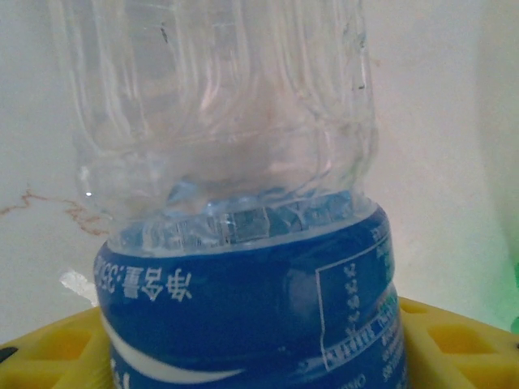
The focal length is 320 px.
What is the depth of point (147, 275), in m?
0.055
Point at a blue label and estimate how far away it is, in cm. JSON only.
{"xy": [300, 314], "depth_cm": 5.2}
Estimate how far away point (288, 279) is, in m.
0.052
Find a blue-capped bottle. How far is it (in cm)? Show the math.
Pixel: (225, 134)
Edges: (97, 210), (360, 177)
Size in pixels = √((360 − 97)² + (210 − 177)²) = 265 px
Physical size ≈ 9.0 cm
Distance = focal length × physical size ÷ size in pixels = 320 × 9.0 ÷ 265 = 10.9 cm
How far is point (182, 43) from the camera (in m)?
0.103
